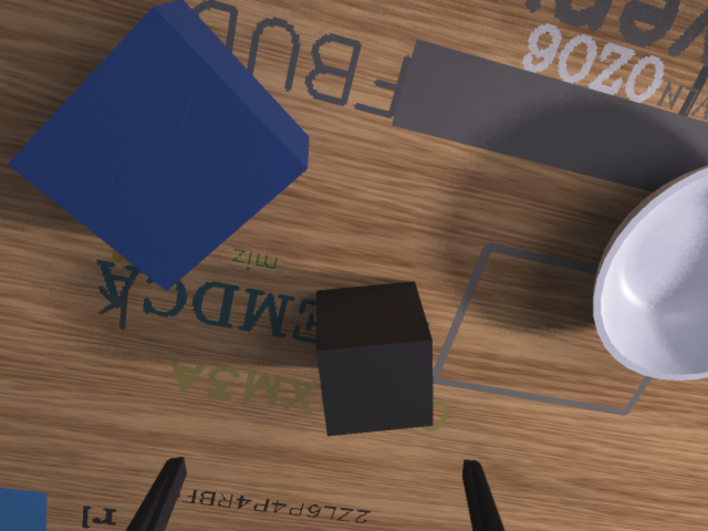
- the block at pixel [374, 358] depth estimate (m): 0.191
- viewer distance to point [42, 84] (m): 0.181
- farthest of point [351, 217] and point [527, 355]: point [527, 355]
